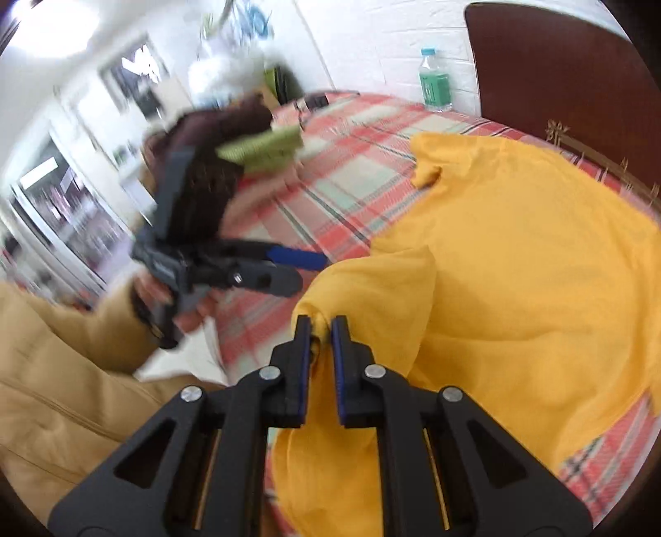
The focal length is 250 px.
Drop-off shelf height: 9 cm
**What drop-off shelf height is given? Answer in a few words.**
9 cm

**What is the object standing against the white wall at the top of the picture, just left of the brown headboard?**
A plastic bottle

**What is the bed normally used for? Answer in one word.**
Sleeping

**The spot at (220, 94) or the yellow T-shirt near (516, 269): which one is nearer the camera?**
yellow T-shirt near (516, 269)

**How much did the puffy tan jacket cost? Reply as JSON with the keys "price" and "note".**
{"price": null, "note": "The photo can't show what the jacket cost."}

